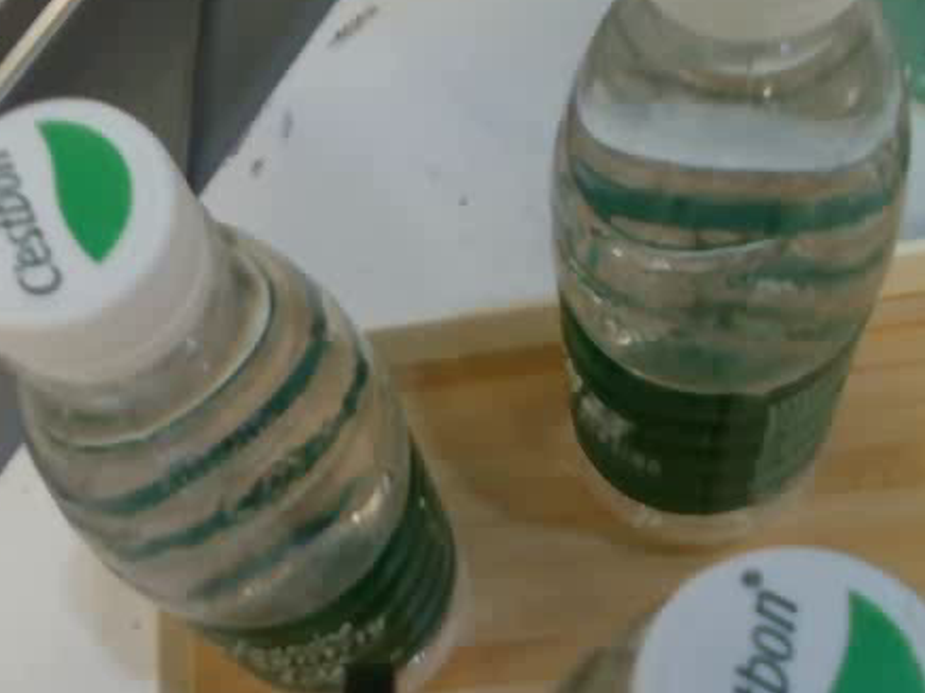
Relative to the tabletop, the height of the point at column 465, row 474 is 0.0 centimeters.
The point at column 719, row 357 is 11.6 centimeters above the tabletop.
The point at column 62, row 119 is 19.4 centimeters above the tabletop.
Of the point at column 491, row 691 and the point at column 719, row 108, the point at column 719, row 108 is higher.
